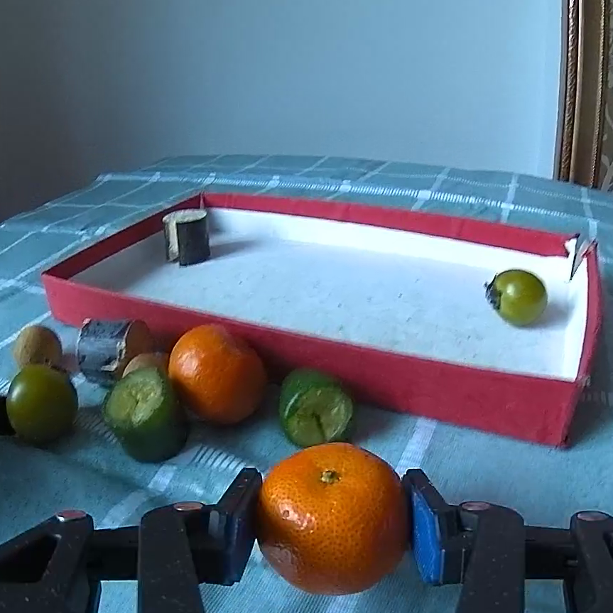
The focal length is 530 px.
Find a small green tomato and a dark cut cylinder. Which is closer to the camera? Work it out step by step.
Small green tomato: pixel (520, 297), depth ≈ 27.8 cm
Dark cut cylinder: pixel (188, 238), depth ≈ 36.7 cm
Compare the depths: 27.8 < 36.7
Closer: small green tomato
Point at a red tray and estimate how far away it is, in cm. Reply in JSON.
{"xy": [430, 389], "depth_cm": 21.7}
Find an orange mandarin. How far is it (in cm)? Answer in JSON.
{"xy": [332, 518], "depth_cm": 11.1}
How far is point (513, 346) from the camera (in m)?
0.277
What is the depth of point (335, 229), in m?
0.400
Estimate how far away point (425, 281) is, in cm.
34.5
